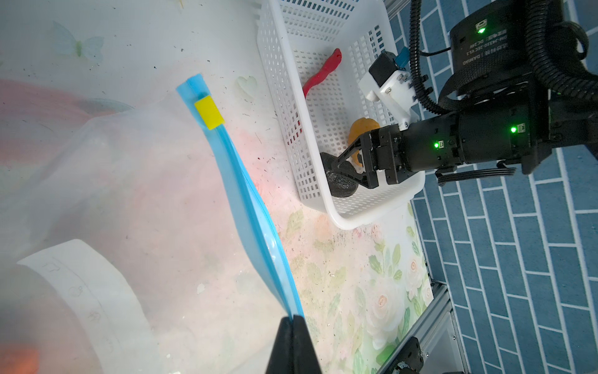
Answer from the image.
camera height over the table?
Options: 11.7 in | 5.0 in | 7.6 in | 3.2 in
11.7 in
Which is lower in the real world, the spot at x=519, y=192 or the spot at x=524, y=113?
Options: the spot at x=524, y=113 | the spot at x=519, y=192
the spot at x=519, y=192
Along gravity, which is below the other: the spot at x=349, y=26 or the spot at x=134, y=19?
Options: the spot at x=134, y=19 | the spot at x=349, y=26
the spot at x=134, y=19
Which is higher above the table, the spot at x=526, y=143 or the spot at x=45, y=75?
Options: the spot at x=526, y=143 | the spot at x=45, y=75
the spot at x=526, y=143
